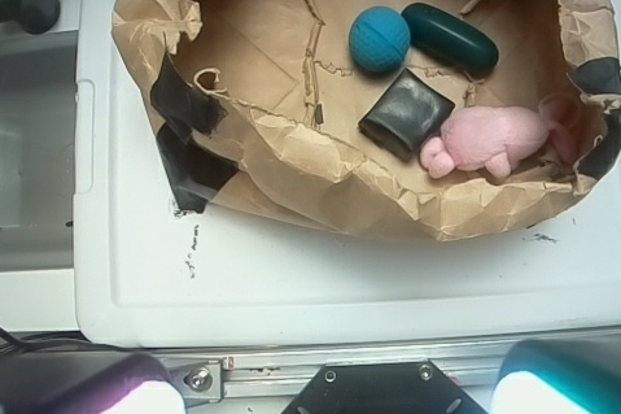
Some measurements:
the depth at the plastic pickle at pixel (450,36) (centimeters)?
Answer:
28.2 centimeters
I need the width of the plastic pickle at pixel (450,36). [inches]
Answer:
1.2 inches
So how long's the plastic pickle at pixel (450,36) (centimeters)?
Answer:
7.0 centimeters
